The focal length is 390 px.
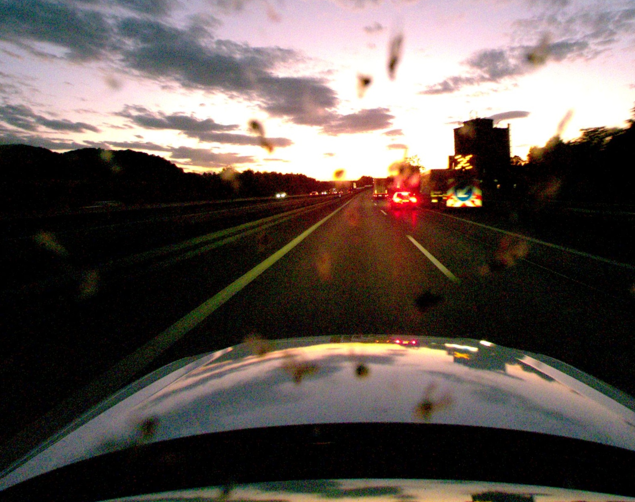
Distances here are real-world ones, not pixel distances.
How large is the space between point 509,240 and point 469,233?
2325 millimetres

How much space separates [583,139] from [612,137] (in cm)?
819

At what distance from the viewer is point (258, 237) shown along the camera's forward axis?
13290mm

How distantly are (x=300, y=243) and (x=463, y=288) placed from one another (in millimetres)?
6478

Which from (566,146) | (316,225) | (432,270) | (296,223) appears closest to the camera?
(432,270)

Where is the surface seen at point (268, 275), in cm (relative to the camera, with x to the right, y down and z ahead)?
(-88, 43, 743)

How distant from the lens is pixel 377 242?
11.5m

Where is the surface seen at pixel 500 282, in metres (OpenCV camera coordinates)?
(2.99, 0.51, 6.21)

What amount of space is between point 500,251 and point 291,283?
5521 millimetres

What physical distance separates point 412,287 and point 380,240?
600 centimetres

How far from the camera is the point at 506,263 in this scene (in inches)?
305

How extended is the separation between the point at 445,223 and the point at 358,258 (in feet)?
32.0

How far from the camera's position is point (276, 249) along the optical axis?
10.8 m

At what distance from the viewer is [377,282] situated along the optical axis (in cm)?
655

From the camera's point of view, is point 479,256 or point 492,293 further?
point 479,256

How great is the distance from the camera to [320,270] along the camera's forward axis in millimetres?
7761

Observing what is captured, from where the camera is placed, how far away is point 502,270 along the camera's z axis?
701 cm

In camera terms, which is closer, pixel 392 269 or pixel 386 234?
pixel 392 269

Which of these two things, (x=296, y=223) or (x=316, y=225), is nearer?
(x=316, y=225)

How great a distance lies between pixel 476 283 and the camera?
20.3ft

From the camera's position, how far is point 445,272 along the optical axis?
23.1ft

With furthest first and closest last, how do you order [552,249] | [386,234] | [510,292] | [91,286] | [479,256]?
[386,234], [552,249], [479,256], [510,292], [91,286]

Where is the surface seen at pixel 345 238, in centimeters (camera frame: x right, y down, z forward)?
(97, -42, 1279)
